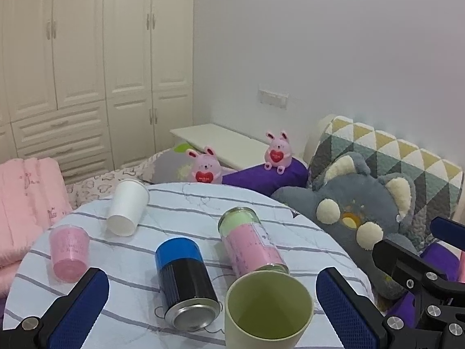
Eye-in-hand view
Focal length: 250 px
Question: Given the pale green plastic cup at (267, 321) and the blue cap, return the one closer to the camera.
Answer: the pale green plastic cup

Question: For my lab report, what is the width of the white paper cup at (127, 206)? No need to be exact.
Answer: 6 cm

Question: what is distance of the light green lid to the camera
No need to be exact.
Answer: 36 cm

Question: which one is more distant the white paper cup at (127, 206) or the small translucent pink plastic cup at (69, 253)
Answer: the white paper cup

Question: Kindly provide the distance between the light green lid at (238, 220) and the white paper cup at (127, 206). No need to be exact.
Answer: 19 cm

